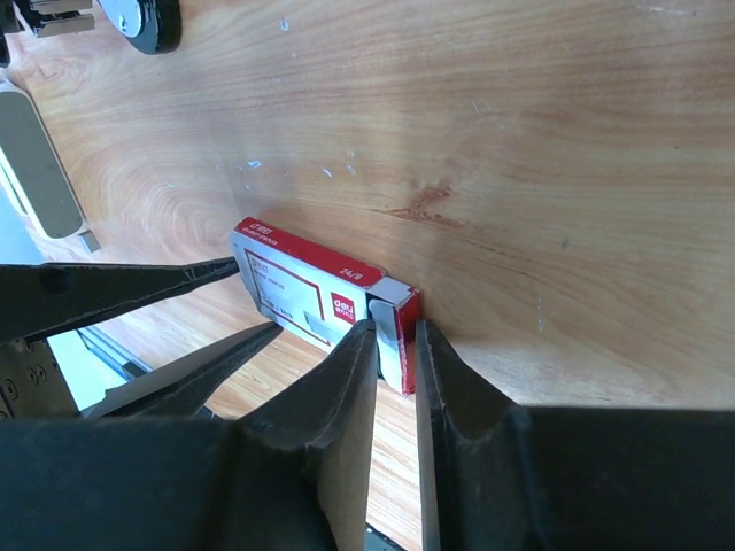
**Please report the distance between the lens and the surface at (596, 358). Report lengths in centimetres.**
Depth: 11.1cm.

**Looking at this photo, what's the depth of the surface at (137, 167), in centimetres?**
I'd estimate 24.9cm.

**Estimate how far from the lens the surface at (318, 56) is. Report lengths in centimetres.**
I'd estimate 12.6cm.

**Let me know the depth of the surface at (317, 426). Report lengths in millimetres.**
Close to 73mm.

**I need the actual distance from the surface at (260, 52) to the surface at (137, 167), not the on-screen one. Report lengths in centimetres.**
Approximately 13.7cm.

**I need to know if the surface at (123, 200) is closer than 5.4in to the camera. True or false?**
False

